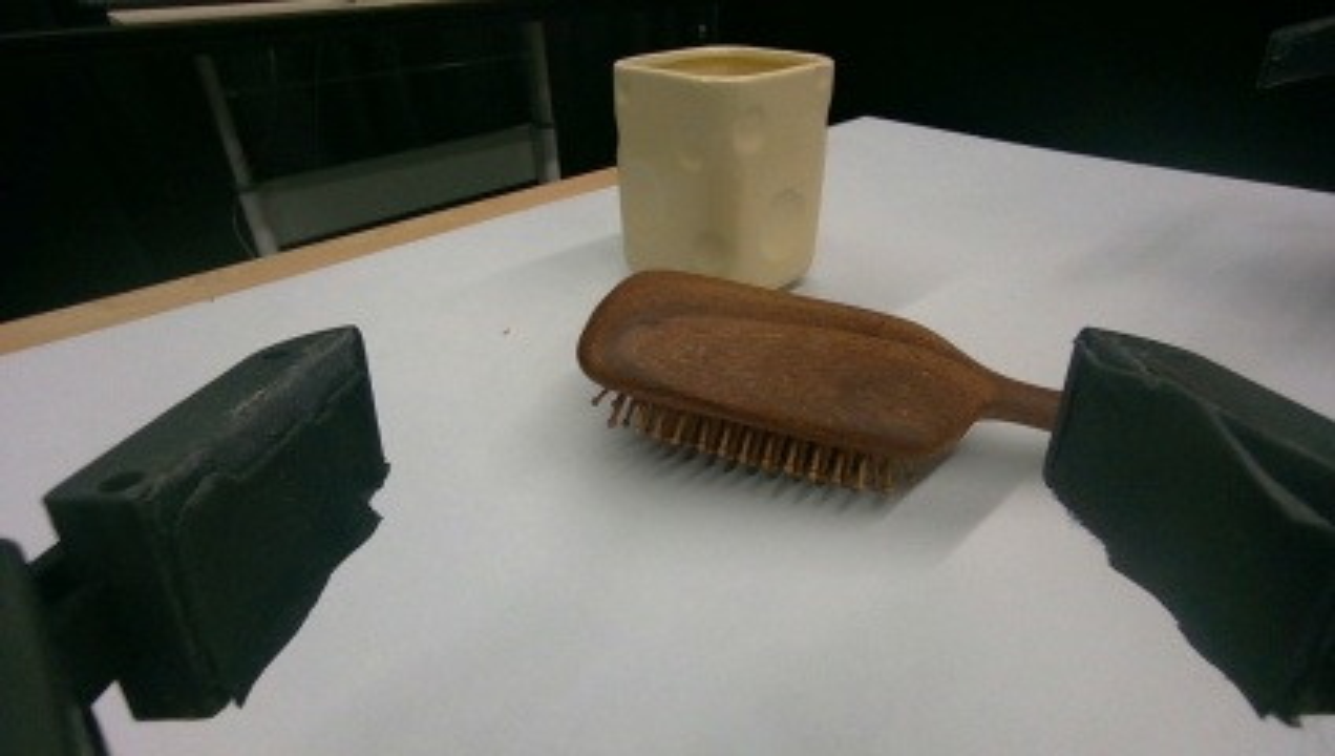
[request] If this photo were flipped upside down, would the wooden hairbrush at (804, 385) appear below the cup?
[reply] No.
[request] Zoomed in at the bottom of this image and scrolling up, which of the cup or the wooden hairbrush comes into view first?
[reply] The wooden hairbrush.
